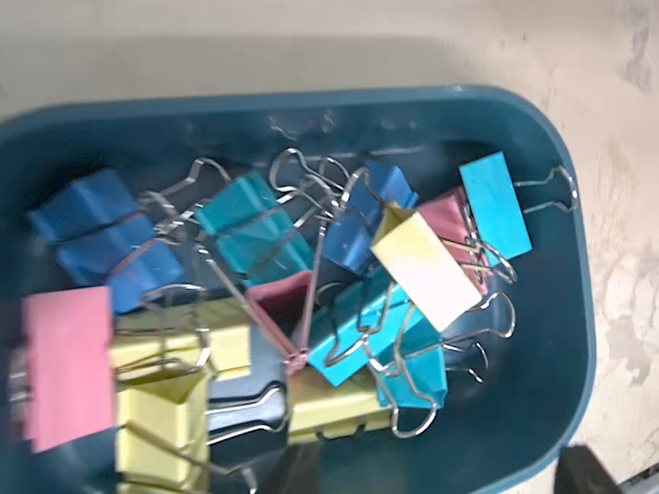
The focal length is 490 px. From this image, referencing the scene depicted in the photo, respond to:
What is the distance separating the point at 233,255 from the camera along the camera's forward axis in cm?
23.0

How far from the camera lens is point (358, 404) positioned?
0.234 metres

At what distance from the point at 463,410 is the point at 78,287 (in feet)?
0.606

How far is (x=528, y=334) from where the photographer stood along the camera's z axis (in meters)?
0.254

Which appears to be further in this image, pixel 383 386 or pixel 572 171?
pixel 383 386

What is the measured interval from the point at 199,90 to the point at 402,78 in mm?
98

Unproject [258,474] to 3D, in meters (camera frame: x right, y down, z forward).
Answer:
(-0.028, 0.094, 0.243)

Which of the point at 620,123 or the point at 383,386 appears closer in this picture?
the point at 383,386

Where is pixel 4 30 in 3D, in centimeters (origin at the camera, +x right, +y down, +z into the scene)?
(-12.4, -8.2, 22.0)

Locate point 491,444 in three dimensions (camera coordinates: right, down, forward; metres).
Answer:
(0.078, 0.087, 0.229)

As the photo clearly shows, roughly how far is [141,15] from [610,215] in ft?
0.903

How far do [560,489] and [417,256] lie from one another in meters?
0.124

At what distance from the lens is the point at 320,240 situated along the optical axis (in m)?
0.233

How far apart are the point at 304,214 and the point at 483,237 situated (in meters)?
0.089

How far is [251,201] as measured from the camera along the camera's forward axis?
0.221m

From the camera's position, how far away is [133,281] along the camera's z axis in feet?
0.684

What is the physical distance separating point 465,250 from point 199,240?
12.2 cm

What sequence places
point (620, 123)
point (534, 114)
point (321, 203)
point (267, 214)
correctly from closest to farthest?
point (534, 114)
point (267, 214)
point (321, 203)
point (620, 123)

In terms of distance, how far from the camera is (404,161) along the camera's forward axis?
0.821 feet

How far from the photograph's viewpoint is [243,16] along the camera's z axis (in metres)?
0.235

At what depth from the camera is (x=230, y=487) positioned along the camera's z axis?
240 mm

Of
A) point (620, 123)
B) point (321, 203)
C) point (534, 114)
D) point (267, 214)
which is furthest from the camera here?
point (620, 123)

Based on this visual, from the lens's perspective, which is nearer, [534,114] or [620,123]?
[534,114]
